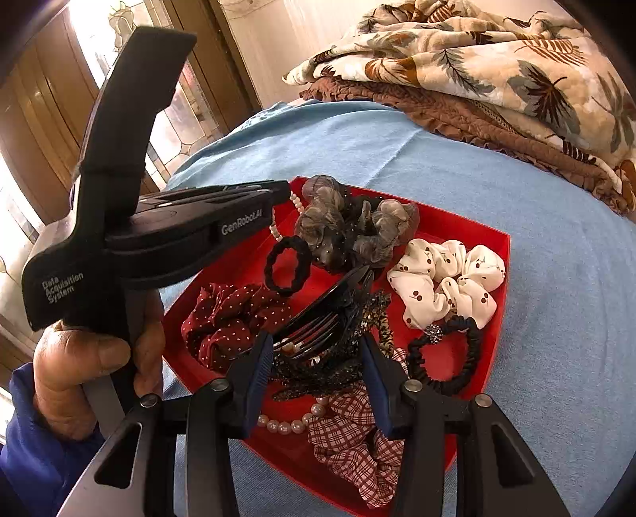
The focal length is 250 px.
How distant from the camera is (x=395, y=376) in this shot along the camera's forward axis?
0.082 meters

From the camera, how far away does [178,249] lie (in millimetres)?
67

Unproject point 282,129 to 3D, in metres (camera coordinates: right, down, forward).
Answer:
(-0.071, -0.326, 0.472)

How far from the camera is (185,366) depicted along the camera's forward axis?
18.2 cm

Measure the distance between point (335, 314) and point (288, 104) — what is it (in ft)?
2.348

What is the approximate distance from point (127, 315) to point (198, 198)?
6.3 centimetres

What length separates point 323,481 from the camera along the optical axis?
115 mm

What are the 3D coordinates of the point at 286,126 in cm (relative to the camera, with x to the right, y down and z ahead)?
(-6.0, -33.2, 46.9)

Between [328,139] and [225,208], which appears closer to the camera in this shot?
[225,208]

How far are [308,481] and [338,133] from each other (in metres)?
0.496

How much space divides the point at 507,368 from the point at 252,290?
0.209 metres

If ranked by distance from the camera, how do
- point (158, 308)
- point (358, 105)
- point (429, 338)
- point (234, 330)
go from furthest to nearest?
point (358, 105), point (234, 330), point (429, 338), point (158, 308)

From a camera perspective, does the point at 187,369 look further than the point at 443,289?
Yes

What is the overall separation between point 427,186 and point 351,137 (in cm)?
19.6

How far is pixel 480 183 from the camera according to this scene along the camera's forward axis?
25.5cm

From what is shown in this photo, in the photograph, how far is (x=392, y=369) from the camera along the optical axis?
86mm

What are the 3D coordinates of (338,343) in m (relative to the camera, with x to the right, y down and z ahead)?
(0.012, 0.033, 0.117)

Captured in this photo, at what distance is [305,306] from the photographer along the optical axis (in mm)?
198

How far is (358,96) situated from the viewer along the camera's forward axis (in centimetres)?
45.0

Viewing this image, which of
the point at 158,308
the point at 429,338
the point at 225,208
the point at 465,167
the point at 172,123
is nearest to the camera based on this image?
the point at 225,208

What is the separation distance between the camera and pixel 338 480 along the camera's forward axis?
11.5 cm

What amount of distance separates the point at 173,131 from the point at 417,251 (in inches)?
37.74

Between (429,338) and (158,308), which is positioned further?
(429,338)
